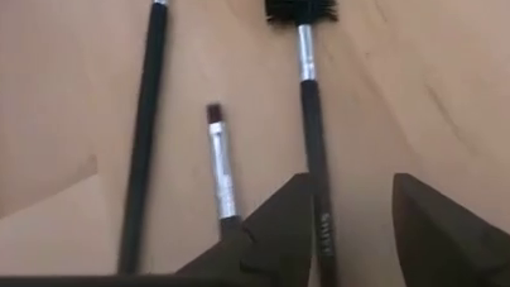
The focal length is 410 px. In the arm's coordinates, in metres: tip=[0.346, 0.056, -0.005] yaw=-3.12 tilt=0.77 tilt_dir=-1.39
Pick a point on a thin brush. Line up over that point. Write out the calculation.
Thin brush: at (158, 18)
Spot straight below the gripper: (358, 201)
Offset right in the picture ~ -0.072 m
Offset up in the picture ~ 0.068 m
Picture right, in the arm's axes = (cos(yaw), sin(yaw)) = (cos(-3.12), sin(-3.12)) = (-1.000, -0.022)
Picture up, in the arm's axes = (-sin(yaw), cos(yaw)) = (0.022, -1.000)
Move = offset right * picture right + offset up * picture up = -0.072 * (-1.000, -0.022) + 0.068 * (0.022, -1.000) = (0.073, -0.066) m
Target = tip + move = (0.346, 0.056) + (0.073, -0.066) = (0.419, -0.010) m
Length of the move = sqrt(0.073**2 + (-0.066)**2) = 0.098 m
Lined up before the move (within 0.02 m)? 0.098 >= 0.02, so no
